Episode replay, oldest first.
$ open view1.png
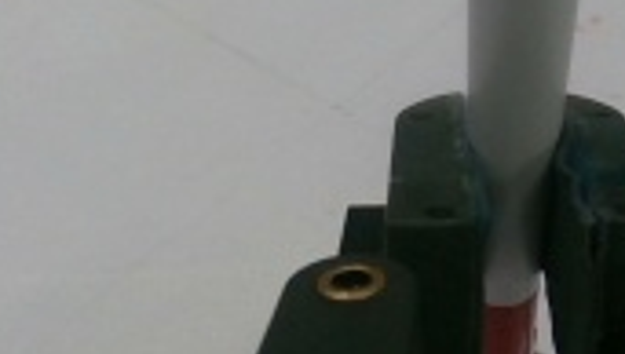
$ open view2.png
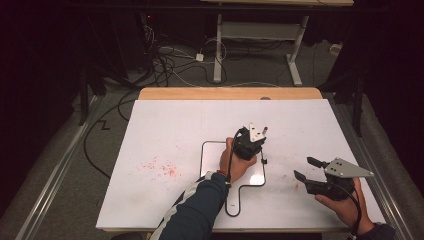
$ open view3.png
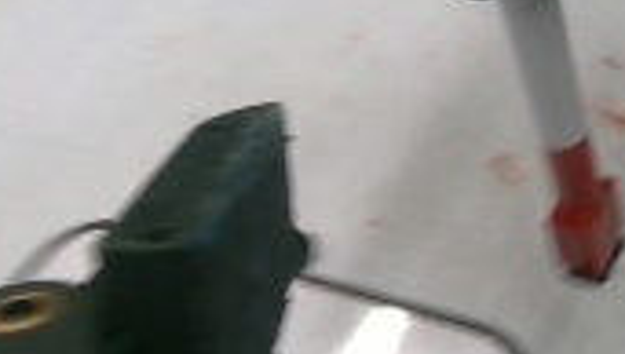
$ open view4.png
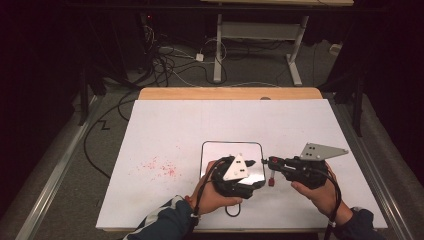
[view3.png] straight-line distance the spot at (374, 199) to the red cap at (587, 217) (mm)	105
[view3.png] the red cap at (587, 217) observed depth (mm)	160
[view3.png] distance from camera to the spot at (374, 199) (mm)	258
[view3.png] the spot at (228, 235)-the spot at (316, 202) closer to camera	spot at (228, 235)
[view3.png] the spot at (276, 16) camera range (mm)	348
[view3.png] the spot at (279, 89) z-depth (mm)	310
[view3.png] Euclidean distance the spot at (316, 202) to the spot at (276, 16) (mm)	116
